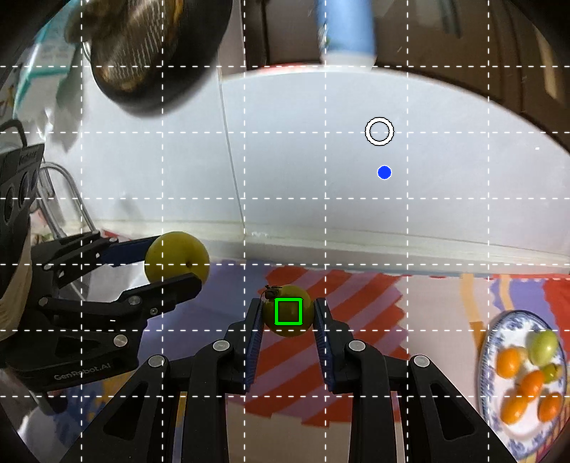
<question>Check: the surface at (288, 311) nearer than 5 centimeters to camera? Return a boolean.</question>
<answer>false</answer>
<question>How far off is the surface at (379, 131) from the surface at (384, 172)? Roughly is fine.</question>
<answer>around 5 centimeters</answer>
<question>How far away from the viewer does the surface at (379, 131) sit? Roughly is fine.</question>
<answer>around 18 centimeters</answer>
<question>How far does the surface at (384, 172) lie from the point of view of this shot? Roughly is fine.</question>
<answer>around 21 centimeters</answer>
